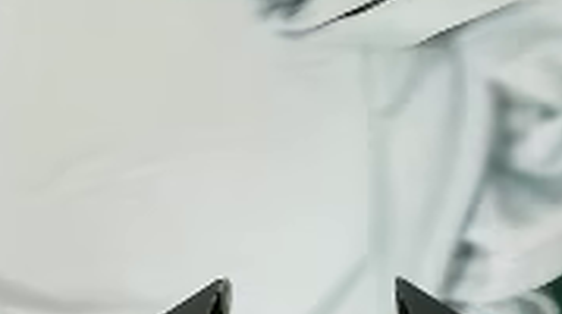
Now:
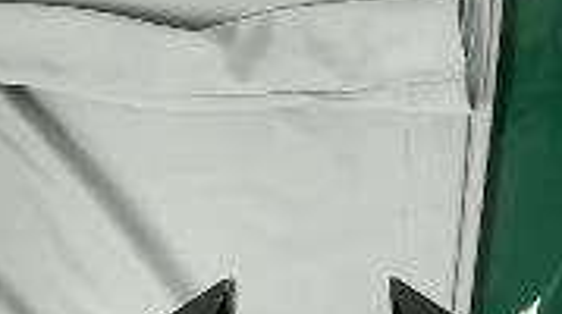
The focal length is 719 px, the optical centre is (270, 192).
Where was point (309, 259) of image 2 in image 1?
out of view
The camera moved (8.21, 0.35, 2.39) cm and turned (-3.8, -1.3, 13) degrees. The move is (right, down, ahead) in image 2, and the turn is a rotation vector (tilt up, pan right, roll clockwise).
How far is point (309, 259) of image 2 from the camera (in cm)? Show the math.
Same point in image 1: out of view, so can't triangulate
Depth by eye: about 32.8 cm
